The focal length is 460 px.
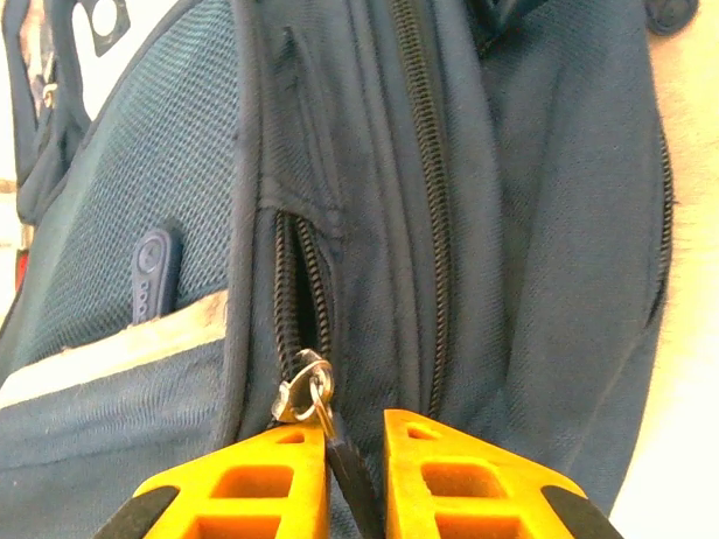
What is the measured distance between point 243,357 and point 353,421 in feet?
0.097

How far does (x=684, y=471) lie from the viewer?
151 mm

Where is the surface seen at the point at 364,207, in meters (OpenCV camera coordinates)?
(0.001, -0.014, 0.104)

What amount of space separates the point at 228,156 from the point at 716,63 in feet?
0.478

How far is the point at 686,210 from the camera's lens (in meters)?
0.145

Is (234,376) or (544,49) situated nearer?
(234,376)

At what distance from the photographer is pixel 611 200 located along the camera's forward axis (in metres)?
0.137

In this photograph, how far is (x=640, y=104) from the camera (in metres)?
0.135

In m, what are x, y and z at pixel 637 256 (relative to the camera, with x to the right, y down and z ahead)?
(0.083, -0.004, 0.136)

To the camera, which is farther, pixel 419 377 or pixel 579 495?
pixel 419 377

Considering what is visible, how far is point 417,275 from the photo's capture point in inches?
4.38

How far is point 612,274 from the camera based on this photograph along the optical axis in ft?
0.451

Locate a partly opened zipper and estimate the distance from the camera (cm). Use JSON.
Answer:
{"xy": [300, 282], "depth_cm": 9.1}

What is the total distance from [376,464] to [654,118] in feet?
0.408

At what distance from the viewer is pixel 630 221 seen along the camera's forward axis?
136 mm

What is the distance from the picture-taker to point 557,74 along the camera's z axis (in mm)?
153

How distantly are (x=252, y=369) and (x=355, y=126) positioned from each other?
0.189 ft

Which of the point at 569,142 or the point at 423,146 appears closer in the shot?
the point at 423,146
